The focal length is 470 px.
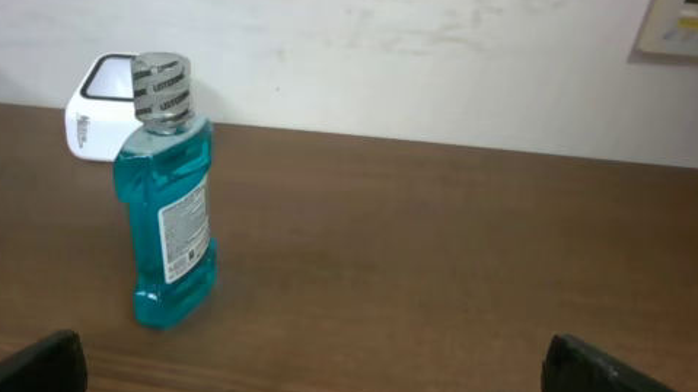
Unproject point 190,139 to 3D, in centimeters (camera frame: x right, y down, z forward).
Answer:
(-9.3, -3.3, 26.9)

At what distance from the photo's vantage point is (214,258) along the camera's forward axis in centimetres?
34.8

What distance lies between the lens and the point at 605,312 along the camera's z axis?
1.248 ft

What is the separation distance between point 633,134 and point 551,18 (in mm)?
194

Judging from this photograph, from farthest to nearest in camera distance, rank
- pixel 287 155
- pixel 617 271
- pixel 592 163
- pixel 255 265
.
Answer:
pixel 592 163 > pixel 287 155 > pixel 617 271 > pixel 255 265

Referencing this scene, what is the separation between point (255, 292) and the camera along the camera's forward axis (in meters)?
0.35

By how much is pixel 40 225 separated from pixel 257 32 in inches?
12.81

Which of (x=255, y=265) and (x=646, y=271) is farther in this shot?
(x=646, y=271)

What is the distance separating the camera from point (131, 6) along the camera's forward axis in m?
0.55

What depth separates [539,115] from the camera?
61.4 cm

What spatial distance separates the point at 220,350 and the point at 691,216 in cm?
51.3

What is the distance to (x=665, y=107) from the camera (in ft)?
1.99

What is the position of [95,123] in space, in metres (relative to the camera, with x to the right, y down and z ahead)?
(-0.269, -0.077, 0.478)

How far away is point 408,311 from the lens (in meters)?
0.36

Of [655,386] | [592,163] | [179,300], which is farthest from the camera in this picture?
[592,163]

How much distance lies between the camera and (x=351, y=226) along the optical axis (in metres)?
0.45

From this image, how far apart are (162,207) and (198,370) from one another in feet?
0.34

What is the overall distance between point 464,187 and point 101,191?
15.04 inches

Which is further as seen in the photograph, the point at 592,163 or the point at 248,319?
the point at 592,163

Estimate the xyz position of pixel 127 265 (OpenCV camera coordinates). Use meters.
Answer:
(-0.176, 0.056, 0.363)

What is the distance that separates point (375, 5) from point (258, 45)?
14.9 cm

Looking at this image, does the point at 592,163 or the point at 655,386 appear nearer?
the point at 655,386

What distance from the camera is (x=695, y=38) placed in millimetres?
561
